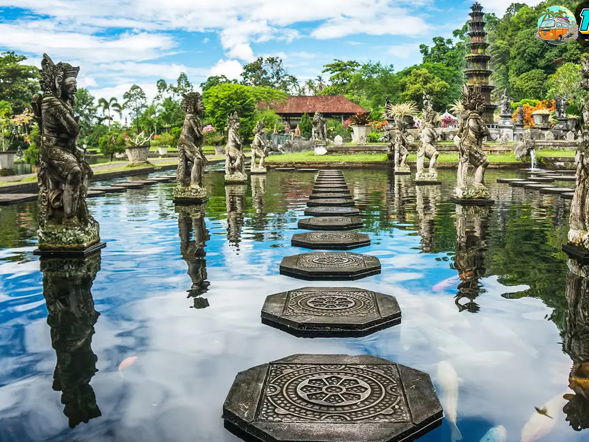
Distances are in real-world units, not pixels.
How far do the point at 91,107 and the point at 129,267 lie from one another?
6724 centimetres

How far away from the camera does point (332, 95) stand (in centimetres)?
6297

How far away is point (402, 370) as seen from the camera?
384 centimetres

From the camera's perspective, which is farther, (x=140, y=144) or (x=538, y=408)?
(x=140, y=144)

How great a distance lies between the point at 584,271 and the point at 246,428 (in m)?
5.04

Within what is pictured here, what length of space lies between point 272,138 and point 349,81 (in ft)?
89.4

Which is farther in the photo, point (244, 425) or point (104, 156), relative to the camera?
point (104, 156)

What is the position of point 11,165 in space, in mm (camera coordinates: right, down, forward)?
(-12677, -2492, 25072)

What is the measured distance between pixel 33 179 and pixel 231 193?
26.4 ft

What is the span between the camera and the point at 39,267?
7.32m

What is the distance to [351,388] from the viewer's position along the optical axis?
3636 mm

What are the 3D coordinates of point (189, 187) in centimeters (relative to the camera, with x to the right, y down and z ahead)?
(-267, -86, 1392)

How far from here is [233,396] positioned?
355 centimetres

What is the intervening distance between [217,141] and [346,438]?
147 feet

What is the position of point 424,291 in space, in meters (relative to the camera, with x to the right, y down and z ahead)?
(1.44, 0.78, 5.92)

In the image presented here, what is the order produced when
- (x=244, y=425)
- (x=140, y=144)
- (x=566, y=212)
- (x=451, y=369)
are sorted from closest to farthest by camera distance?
1. (x=244, y=425)
2. (x=451, y=369)
3. (x=566, y=212)
4. (x=140, y=144)

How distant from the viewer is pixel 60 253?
7753mm

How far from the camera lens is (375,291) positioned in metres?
5.94

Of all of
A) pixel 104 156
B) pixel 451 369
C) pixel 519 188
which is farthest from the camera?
pixel 104 156

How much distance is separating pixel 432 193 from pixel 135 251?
9623 millimetres

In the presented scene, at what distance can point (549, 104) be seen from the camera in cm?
5154

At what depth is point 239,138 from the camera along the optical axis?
19782 mm

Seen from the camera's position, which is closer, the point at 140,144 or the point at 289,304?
the point at 289,304
